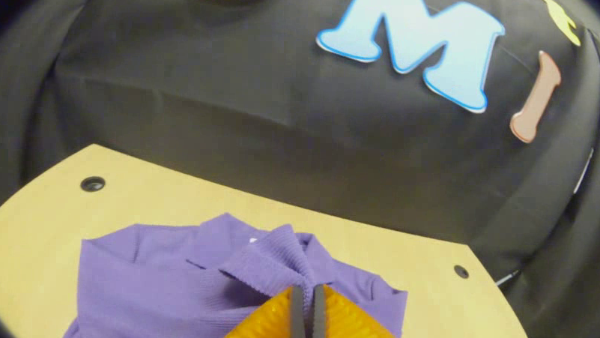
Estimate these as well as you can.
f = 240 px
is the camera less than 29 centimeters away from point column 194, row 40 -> Nope.
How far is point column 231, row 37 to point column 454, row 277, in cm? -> About 78.0 centimeters.
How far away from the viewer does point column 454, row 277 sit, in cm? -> About 43.2 centimeters.
